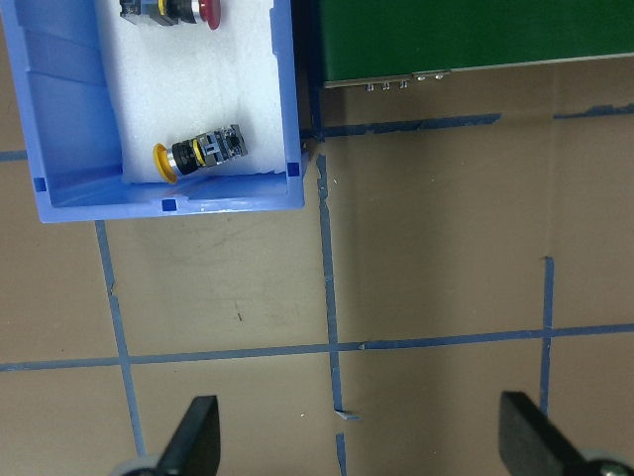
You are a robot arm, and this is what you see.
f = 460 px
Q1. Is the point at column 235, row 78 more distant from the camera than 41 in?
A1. no

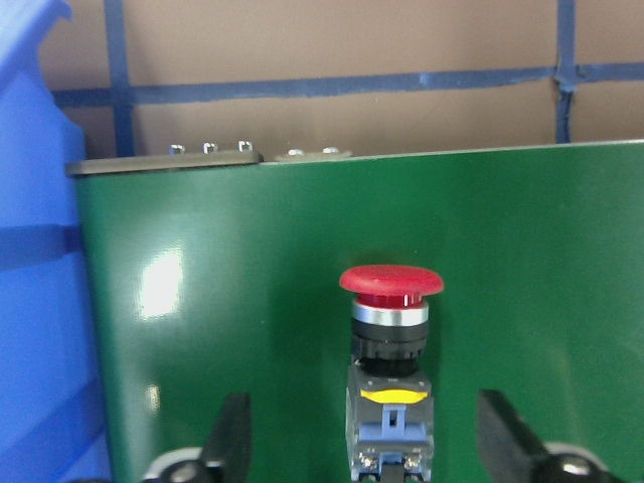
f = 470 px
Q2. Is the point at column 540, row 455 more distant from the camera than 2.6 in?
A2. yes

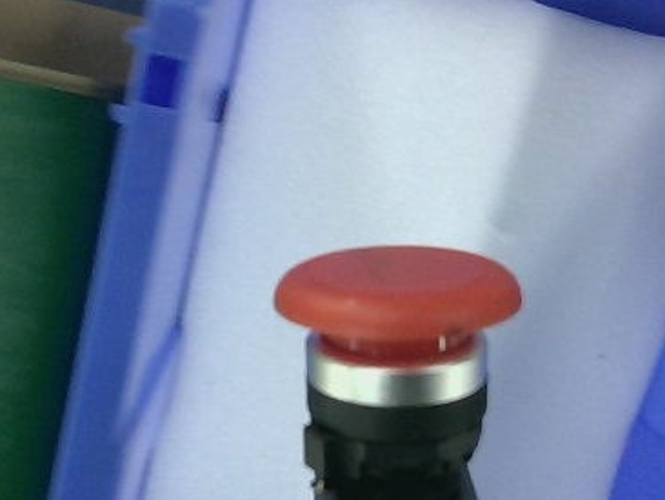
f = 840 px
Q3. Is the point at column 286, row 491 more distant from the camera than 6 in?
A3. yes

